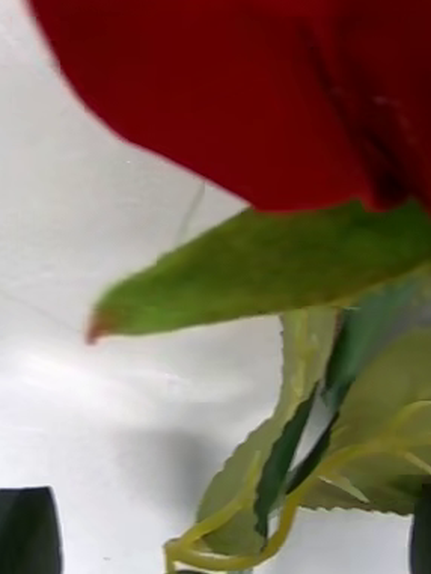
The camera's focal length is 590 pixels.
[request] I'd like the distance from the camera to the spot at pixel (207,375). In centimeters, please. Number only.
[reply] 11.6
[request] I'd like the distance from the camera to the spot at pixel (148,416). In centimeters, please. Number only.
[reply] 12.6
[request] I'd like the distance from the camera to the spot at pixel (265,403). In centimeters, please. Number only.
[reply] 11.7
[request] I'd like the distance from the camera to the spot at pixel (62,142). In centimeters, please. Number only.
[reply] 9.5
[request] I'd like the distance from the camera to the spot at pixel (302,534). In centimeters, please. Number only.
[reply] 13.6
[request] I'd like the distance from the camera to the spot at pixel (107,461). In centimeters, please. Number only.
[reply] 13.7
